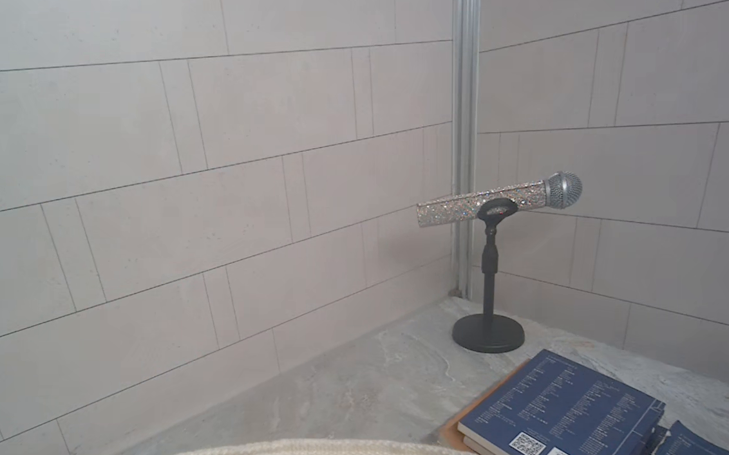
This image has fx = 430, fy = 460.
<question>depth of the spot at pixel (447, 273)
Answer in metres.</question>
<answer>0.936 m.</answer>
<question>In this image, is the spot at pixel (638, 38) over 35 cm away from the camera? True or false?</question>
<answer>True.</answer>
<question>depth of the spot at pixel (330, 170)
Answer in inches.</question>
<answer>28.0 in.</answer>
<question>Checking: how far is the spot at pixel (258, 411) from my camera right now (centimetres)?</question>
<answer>57.6 cm.</answer>
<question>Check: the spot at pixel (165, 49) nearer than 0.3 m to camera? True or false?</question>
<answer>False.</answer>
